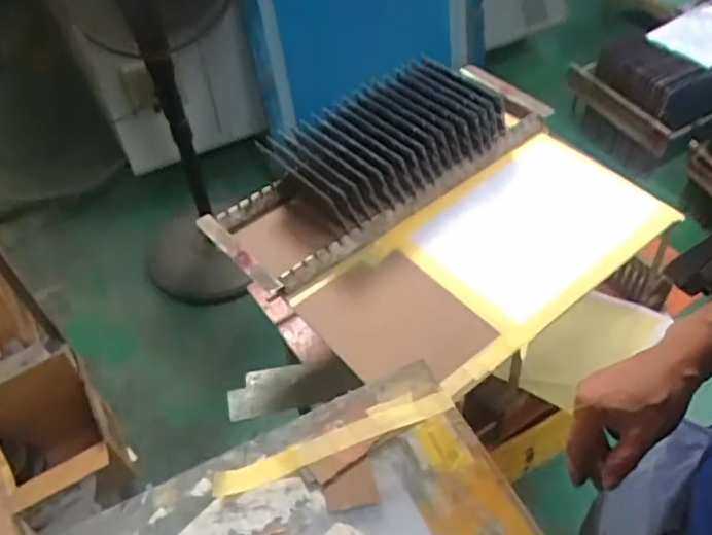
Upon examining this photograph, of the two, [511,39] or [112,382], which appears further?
[511,39]

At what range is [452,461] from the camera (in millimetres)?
574

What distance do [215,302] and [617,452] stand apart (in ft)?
4.431

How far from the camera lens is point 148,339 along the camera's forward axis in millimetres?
1679

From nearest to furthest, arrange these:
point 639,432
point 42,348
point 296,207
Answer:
point 639,432 < point 296,207 < point 42,348

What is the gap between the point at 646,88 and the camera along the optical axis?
221.6 cm

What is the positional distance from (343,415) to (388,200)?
0.395 metres

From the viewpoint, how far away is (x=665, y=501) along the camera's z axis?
612 millimetres

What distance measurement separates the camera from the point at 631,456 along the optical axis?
522mm

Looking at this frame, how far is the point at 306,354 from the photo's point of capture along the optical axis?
1.053 metres

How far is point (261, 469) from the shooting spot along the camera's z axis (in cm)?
56.4

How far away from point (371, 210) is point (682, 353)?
18.79 inches

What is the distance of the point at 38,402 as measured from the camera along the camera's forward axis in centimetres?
120.4

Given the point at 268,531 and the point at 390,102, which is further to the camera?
the point at 390,102

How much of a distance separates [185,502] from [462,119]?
0.639 metres

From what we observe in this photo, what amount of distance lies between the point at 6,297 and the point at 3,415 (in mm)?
326

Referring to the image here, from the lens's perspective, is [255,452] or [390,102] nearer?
[255,452]

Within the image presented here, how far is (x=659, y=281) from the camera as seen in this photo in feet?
3.362

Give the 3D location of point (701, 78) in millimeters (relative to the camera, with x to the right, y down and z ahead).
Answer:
(1095, -599, 2049)

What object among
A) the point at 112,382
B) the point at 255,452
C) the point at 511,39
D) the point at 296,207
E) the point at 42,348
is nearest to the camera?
the point at 255,452

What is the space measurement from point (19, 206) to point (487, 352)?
203.0 centimetres

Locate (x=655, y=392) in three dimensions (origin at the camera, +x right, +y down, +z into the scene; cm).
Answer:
(23.9, 9.9, 51.4)

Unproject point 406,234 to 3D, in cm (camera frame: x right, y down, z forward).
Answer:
(7.1, -4.7, 90.4)
